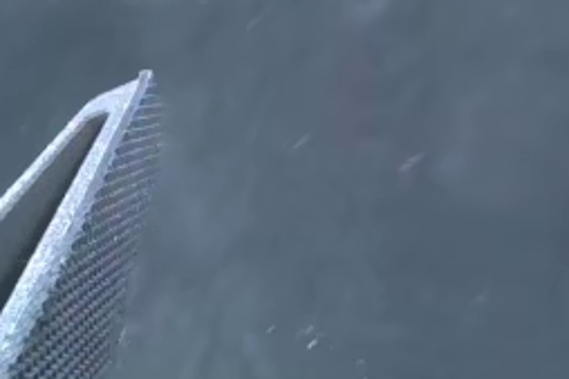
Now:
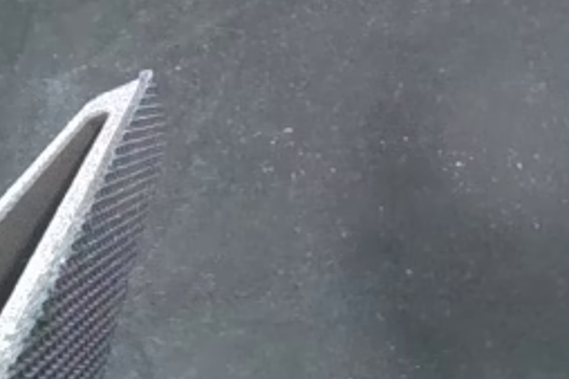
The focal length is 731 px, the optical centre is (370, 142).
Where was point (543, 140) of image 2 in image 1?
[472, 152]
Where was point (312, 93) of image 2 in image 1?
[325, 121]
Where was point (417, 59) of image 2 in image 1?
[393, 98]
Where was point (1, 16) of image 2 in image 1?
[122, 71]
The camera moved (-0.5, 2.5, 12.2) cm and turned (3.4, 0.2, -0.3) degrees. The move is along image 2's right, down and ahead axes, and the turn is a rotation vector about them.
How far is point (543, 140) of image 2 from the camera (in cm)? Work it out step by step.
Match in image 1: (472, 152)
Lens distortion: small
Without the rotation = (472, 152) rotated by (-3.4, -0.2, 0.3) degrees = (469, 196)
Parallax in x = 469 − 543 = -74 px
Pixels from centre = 469 − 370 = 99 px
Depth = (focal length × move right − pixels from centre × move ahead) ÷ parallax = (731 × (-0.5) − 99 × 12.2) ÷ (-74) = (-365.5 − 1207.8) ÷ (-74) = -1573.3 ÷ (-74) = 21.3 cm
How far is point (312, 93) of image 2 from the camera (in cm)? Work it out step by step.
Match in image 1: (325, 121)
Lens distortion: small
Without the rotation = (325, 121) rotated by (-3.4, -0.2, 0.3) degrees = (322, 164)
Parallax in y = 164 − 93 = 71 px
Pixels from centre = 164 − 142 = 22 px
Depth = (focal length × move down − pixels from centre × move ahead) ÷ parallax = (731 × 2.5 − 22 × 12.2) ÷ 71 = (1827.5 − 268.4) ÷ 71 = 1559.1 ÷ 71 = 22.0 cm
